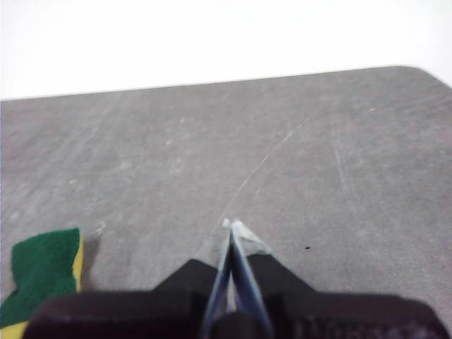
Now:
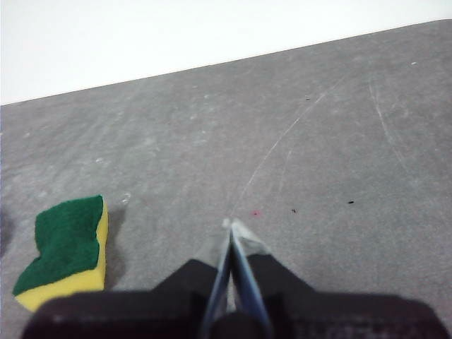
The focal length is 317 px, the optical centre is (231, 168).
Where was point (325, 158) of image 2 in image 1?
[289, 201]
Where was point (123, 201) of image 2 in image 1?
[98, 231]
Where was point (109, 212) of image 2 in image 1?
[84, 243]
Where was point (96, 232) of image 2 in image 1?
[72, 266]
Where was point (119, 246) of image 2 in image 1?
[94, 279]
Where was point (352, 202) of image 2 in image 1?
[308, 248]
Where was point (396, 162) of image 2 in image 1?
[348, 211]
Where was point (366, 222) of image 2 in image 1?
[318, 268]
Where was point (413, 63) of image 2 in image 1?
[371, 109]
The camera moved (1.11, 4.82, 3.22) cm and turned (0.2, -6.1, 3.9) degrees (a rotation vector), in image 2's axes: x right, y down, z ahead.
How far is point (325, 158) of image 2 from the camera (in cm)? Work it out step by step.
In image 1: (289, 201)
Lens distortion: small
With the camera's turn undone = (289, 201) rotated by (-0.2, 6.1, -3.9) degrees = (327, 198)
Disparity in y = 198 - 158 = 40 px
Pixels from centre = 198 - 168 = 30 px
Depth = (focal length * move down - pixels from centre * move ahead) / disparity = (317 * 4.82 - 30 * 3.22) / 40 = (1527.94 - 96.6) / 40 = 1431.34 / 40 = 35.8 cm
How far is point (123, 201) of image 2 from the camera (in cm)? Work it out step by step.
In image 1: (98, 231)
Lens distortion: small
With the camera's turn undone = (98, 231) rotated by (-0.2, 6.1, -3.9) degrees = (140, 237)
Disparity in y = 237 - 201 = 36 px
Pixels from centre = 237 - 168 = 69 px
Depth = (focal length * move down - pixels from centre * move ahead) / disparity = (317 * 4.82 - 69 * 3.22) / 36 = (1527.94 - 222.18) / 36 = 1305.76 / 36 = 36.3 cm
